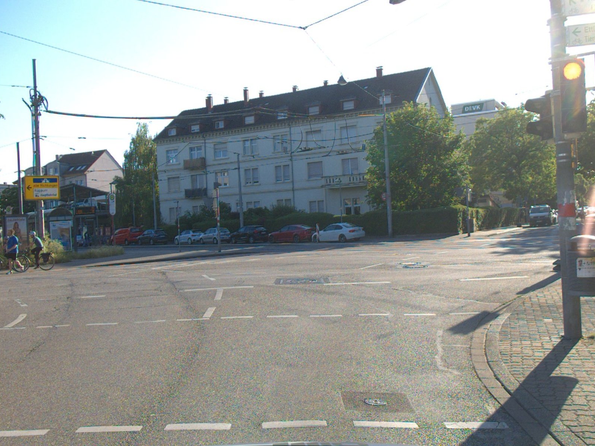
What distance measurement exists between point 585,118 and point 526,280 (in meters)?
6.71

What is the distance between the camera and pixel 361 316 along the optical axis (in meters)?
9.08

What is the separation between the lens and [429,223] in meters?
43.7

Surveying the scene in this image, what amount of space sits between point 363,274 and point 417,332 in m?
6.90

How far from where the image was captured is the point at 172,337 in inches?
308

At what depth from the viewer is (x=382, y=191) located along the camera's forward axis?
1749 inches

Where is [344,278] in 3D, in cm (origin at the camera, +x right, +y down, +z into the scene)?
(112, 125, 1420)

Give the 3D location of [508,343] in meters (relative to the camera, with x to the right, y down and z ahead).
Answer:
(2.49, 1.35, 7.14)

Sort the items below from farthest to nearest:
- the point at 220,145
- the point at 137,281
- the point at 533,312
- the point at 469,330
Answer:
1. the point at 220,145
2. the point at 137,281
3. the point at 533,312
4. the point at 469,330

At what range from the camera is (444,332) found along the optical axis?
7.92m

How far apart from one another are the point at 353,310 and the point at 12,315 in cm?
605

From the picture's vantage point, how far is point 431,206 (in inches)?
1945

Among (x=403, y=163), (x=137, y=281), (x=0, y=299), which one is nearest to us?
(x=0, y=299)

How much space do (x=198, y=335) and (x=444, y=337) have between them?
3206 millimetres

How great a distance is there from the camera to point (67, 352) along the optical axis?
7.30 metres

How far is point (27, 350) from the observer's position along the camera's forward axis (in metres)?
7.58

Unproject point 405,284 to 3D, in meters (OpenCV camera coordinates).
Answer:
(2.28, 1.25, 12.78)

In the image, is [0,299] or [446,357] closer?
[446,357]

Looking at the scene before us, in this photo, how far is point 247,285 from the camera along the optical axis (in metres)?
13.4

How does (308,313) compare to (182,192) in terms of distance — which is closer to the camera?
(308,313)

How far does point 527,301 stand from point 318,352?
174 inches

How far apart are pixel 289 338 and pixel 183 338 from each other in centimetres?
137
